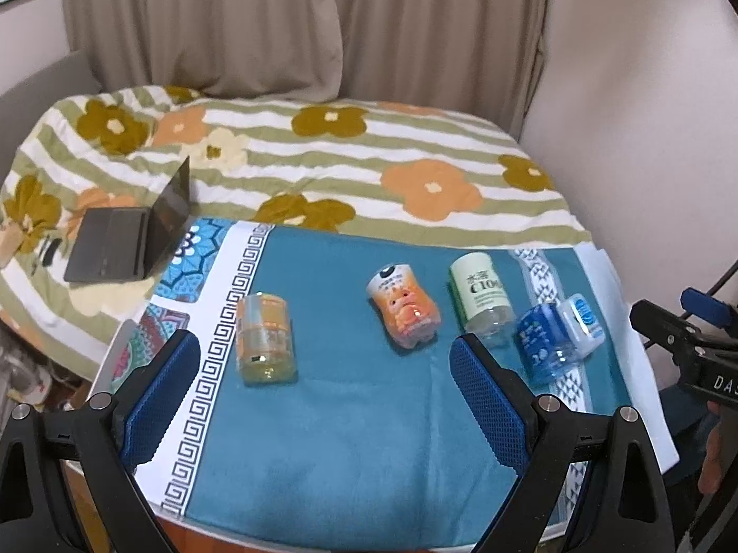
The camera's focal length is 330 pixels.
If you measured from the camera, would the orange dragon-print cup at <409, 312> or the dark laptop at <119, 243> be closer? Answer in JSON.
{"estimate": "orange dragon-print cup"}

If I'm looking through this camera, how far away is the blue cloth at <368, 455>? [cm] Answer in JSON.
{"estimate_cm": 26.8}

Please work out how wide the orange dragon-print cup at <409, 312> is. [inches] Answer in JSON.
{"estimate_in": 2.1}

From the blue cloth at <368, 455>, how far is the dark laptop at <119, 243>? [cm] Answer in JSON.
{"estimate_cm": 73.4}

